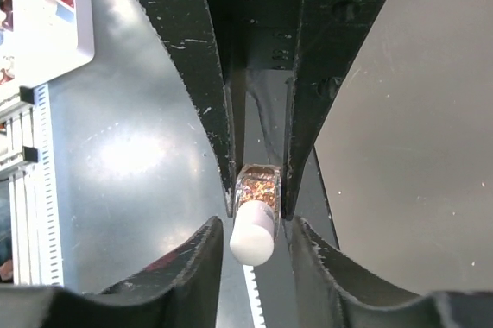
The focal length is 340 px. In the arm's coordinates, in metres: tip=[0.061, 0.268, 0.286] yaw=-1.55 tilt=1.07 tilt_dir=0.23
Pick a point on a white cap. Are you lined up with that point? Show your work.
White cap: at (252, 235)
Where the gripper would land if it went straight down: (258, 223)
Error right in the image ≈ 0.011 m
Error up in the image ≈ -0.005 m
Image right, in the arm's axes = (cos(yaw), sin(yaw)) = (cos(-1.55), sin(-1.55)) = (0.021, -1.000)
Image up, in the arm's axes = (-sin(yaw), cos(yaw)) = (1.000, 0.021)
Move = error right · image right + error up · image up = 0.011 · (0.021, -1.000) + (-0.005) · (1.000, 0.021) = (-0.005, -0.011) m
Goal = tip + move = (0.061, 0.268) + (-0.005, -0.011) = (0.056, 0.257) m
Distance to move = √((-0.005)² + (-0.011)²) = 0.012 m
Lined up (within 0.02 m)? 0.012 < 0.02, so yes
